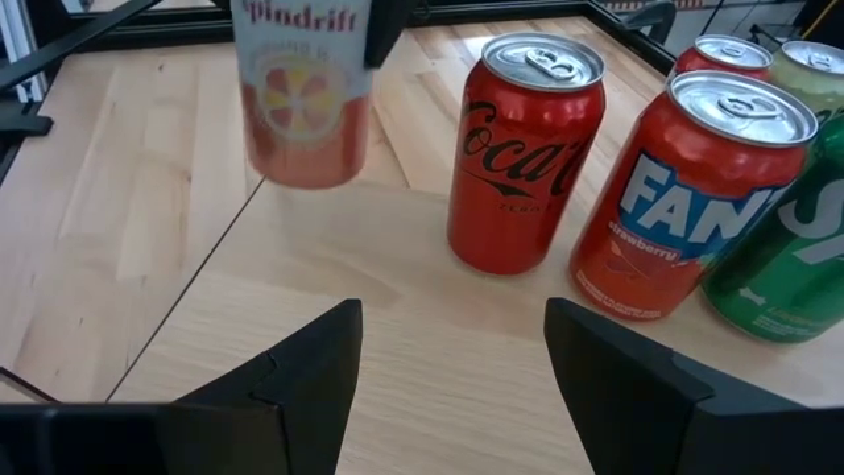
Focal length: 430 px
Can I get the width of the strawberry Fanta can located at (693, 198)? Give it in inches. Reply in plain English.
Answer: The span of the strawberry Fanta can located at (693, 198) from edge to edge is 2.5in.
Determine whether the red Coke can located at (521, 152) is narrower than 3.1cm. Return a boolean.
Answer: False
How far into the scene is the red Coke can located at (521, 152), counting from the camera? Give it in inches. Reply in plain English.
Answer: The range from the camera to the red Coke can located at (521, 152) is 7.5in.
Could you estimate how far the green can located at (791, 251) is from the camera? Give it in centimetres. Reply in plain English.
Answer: Seen from the camera, the green can located at (791, 251) lies at a depth of 19.8cm.
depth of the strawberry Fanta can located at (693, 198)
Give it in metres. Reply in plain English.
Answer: The camera is separated from the strawberry Fanta can located at (693, 198) by 0.173m.
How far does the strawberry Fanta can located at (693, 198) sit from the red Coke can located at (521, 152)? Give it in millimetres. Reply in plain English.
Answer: Taking depth into account, the red Coke can located at (521, 152) and the strawberry Fanta can located at (693, 198) are 72mm apart.
